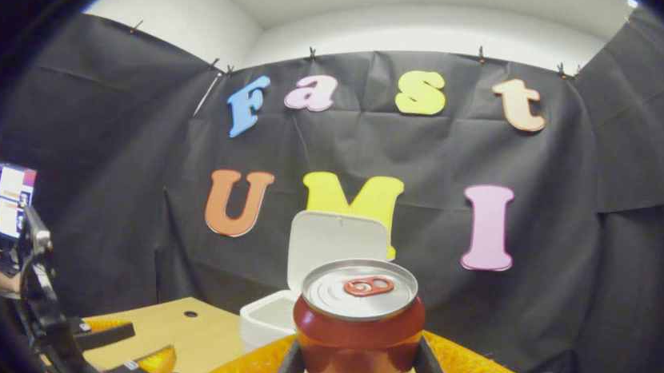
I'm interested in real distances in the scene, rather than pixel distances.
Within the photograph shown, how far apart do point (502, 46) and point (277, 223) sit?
1342 mm

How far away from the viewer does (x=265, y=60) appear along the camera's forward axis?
4.388 feet

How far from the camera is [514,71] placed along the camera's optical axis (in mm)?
753

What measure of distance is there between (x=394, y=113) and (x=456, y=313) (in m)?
0.817

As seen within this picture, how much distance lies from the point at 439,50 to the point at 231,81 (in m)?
1.071

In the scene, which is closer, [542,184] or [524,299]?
[524,299]

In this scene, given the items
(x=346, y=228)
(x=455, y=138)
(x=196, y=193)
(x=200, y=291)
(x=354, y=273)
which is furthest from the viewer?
(x=196, y=193)

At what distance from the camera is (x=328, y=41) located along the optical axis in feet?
4.015

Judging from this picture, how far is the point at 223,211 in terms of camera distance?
3.196 feet

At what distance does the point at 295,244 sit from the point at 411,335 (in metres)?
0.411

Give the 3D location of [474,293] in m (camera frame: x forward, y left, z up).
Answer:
(0.621, -0.430, -0.360)

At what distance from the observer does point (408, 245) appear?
0.741 m

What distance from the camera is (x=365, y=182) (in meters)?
0.845

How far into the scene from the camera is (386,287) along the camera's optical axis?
103 mm

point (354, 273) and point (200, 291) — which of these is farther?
point (200, 291)

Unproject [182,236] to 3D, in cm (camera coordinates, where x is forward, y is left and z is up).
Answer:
(98.5, 68.1, -22.0)

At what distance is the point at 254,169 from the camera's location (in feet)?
3.290

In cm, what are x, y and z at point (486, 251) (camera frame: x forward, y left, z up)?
(63.4, -45.5, -20.7)

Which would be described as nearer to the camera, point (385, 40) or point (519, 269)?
point (519, 269)

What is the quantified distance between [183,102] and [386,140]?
1054mm

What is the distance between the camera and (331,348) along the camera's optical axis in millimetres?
84

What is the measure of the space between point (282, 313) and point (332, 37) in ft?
4.851

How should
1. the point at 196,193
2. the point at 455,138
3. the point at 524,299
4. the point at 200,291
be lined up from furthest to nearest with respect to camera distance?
1. the point at 196,193
2. the point at 200,291
3. the point at 455,138
4. the point at 524,299
